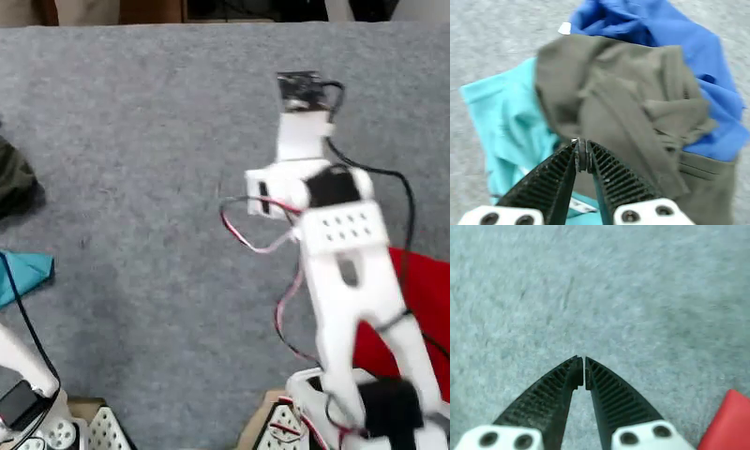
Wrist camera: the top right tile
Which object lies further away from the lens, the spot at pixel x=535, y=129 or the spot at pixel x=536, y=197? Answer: the spot at pixel x=535, y=129
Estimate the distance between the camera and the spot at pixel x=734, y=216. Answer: 220 mm
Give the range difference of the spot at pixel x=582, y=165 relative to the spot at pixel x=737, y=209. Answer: -101 mm
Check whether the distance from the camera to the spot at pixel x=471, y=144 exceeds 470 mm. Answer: nope
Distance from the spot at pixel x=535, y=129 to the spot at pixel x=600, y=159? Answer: 124 mm
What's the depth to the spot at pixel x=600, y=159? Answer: 109 mm
